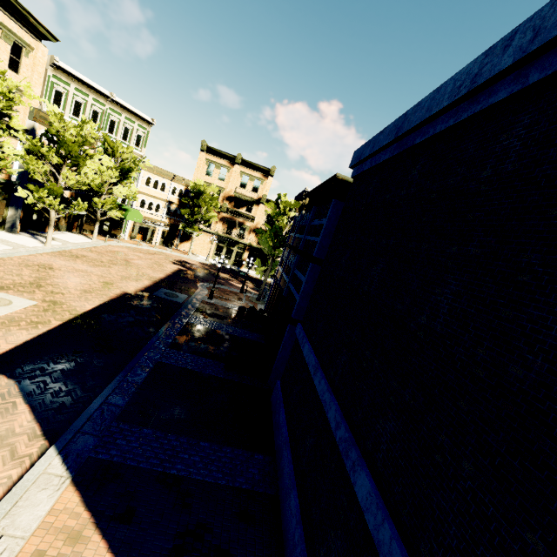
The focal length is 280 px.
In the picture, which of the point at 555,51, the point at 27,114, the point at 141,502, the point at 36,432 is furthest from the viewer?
the point at 27,114

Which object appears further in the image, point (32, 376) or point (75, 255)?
point (75, 255)

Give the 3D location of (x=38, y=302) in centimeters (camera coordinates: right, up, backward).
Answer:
(-1158, -116, -1345)

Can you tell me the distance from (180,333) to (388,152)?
41.7 feet

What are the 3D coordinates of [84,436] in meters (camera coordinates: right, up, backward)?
(-5.10, -4.16, -7.34)

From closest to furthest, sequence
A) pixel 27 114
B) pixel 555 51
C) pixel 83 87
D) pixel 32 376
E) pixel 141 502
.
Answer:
pixel 555 51 < pixel 141 502 < pixel 32 376 < pixel 27 114 < pixel 83 87

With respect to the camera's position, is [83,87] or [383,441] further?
[83,87]

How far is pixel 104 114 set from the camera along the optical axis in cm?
2792

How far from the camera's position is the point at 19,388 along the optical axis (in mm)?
8297

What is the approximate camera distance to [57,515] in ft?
18.2

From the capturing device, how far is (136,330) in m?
13.9

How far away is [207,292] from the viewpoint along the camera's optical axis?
2389 cm

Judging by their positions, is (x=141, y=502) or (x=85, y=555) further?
(x=141, y=502)

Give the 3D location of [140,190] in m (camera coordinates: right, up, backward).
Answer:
(-16.90, 10.82, -34.12)

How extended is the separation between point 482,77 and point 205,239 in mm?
39272

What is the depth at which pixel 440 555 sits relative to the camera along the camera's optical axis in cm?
296

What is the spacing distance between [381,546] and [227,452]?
580cm

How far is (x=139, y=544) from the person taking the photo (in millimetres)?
5527

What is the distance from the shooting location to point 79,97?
2572 cm

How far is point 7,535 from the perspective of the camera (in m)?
5.00

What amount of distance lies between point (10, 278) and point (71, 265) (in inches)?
203

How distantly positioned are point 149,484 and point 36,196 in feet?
70.5

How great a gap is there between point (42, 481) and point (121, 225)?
3294 cm
